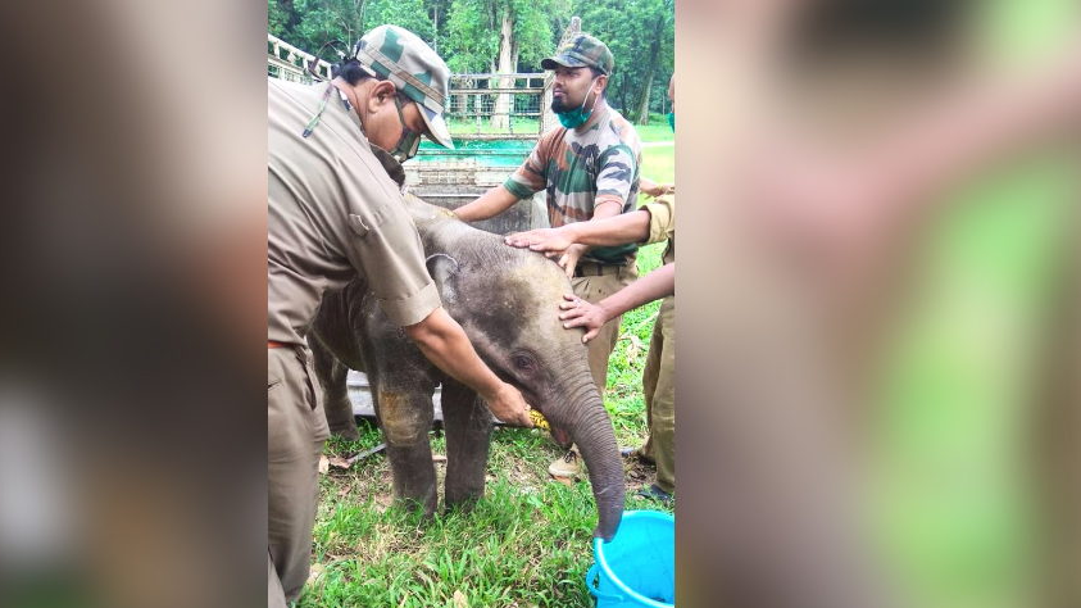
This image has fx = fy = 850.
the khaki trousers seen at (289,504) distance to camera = 182.5 centimetres
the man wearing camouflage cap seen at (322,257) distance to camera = 172.3 centimetres
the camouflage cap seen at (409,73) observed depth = 185.7 centimetres
